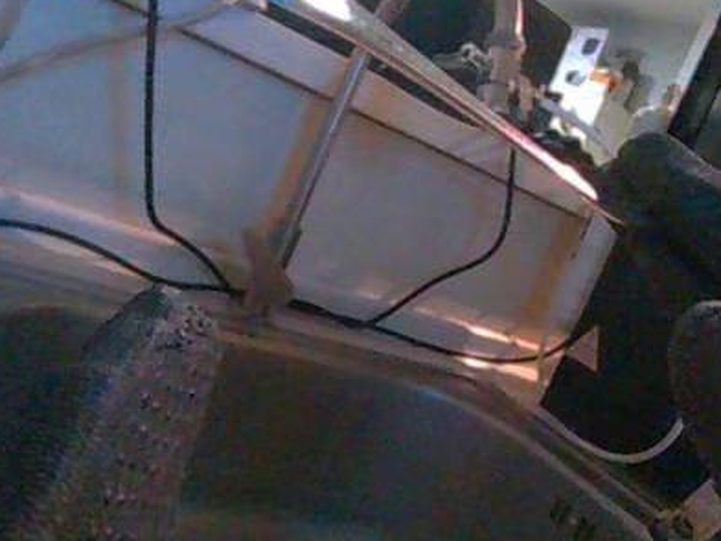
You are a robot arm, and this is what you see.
> If I'm looking through this camera, how far away is the surface at (258,205)? (Unit: inches) Number only.
25.8
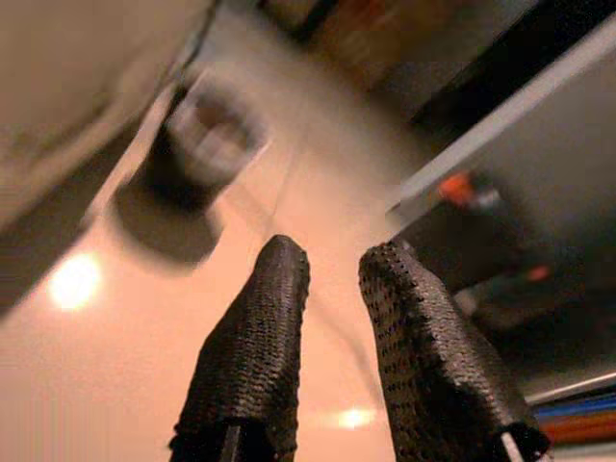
> If I'm looking through this camera, how far away is the surface at (456,422)? (Unit: inches) Number only.
2.6
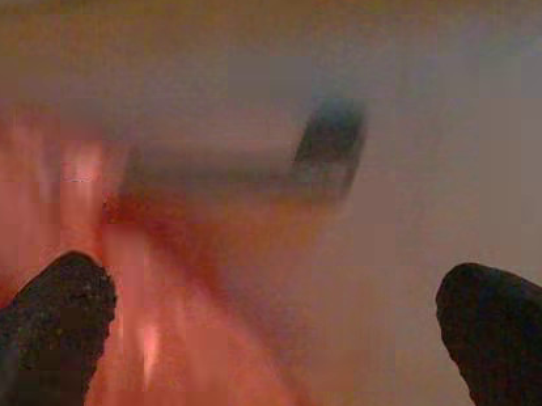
> If I'm looking through this camera, how far away is the surface at (520,343)? (Unit: inches) Number only.
3.2
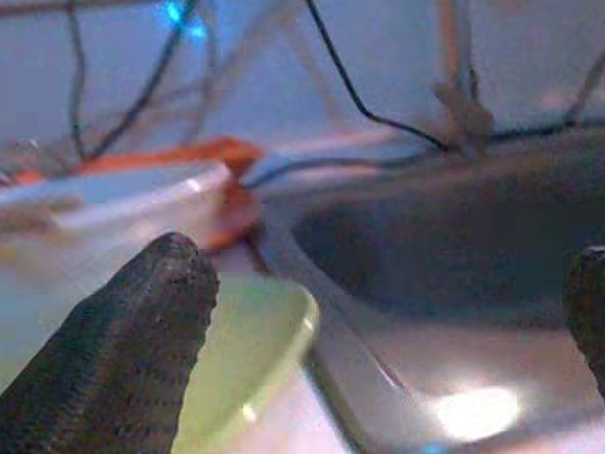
> If I'm looking through this camera, how far away is the surface at (180,152)? (Unit: inches) Number only.
17.6
